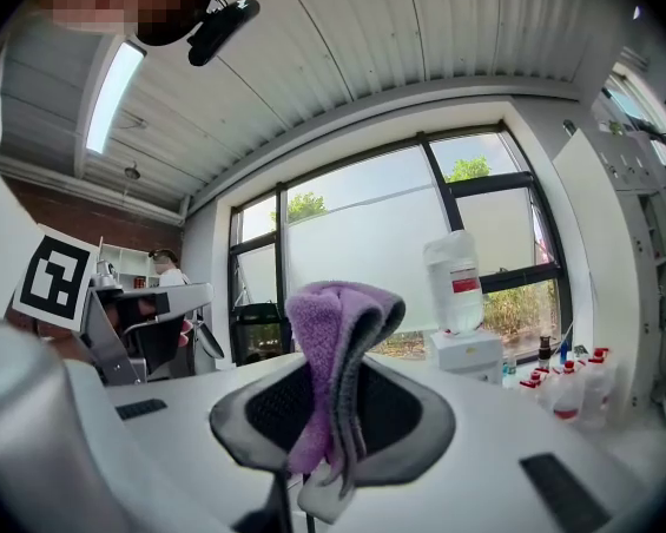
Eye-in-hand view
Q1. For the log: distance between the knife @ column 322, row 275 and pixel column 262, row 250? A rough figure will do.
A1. I'd need a view that shows the knife, and this one doesn't.

Q2. Range to pixel column 202, row 355? A rough figure will do.
A2. Around 5 ft.

Q3. Find the cloth and give the pixel.
A3. column 335, row 359

